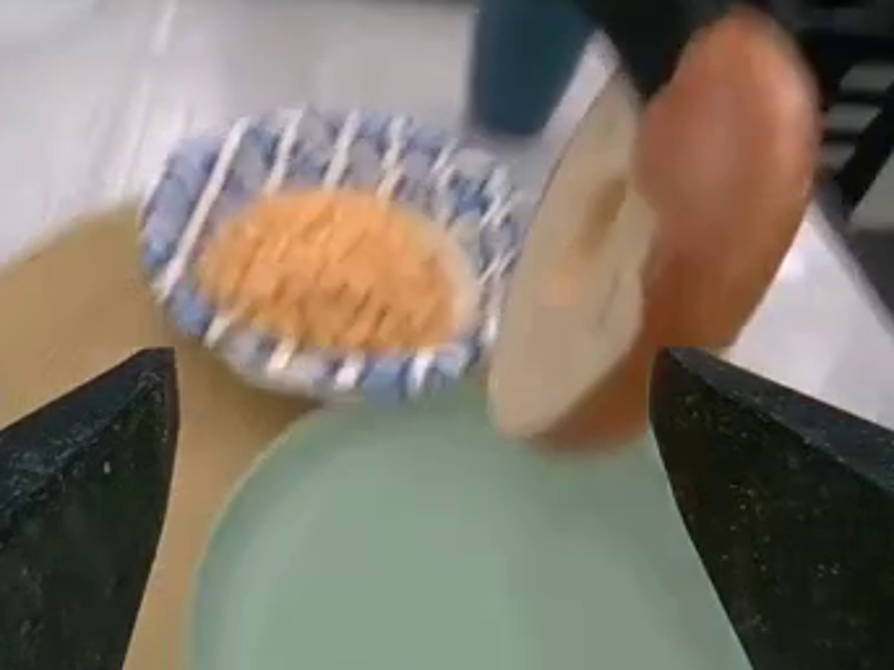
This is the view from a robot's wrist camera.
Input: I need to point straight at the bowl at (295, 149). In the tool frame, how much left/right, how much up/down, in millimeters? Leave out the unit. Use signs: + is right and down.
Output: -36, 53
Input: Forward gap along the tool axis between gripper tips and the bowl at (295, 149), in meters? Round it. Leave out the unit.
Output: 0.34
